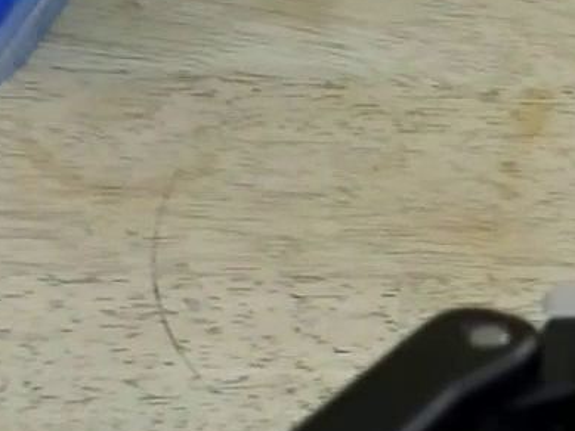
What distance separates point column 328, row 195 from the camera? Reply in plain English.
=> Depth: 34.3 cm.
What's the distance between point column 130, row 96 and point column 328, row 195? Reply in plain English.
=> roughly 6.5 cm
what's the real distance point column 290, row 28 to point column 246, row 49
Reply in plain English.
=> 1.4 cm or so.
